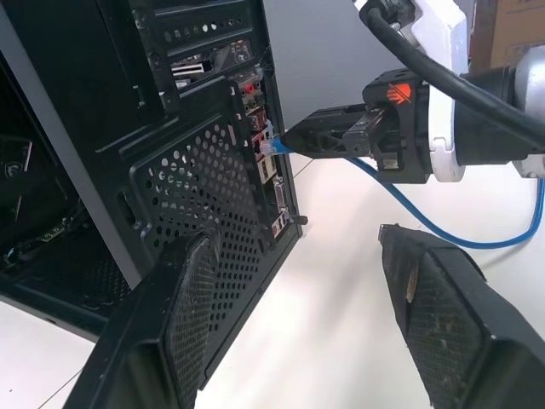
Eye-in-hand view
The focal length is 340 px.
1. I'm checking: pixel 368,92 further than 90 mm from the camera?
Yes.
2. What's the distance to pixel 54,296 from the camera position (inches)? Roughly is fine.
I'd say 14 in.
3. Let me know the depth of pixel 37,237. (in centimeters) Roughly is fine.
Maybe 44 cm.
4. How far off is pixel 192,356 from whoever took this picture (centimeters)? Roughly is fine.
Approximately 7 cm.
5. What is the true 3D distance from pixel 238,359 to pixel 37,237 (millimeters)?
Just about 345 mm.
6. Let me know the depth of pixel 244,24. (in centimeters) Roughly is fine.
25 cm or so.
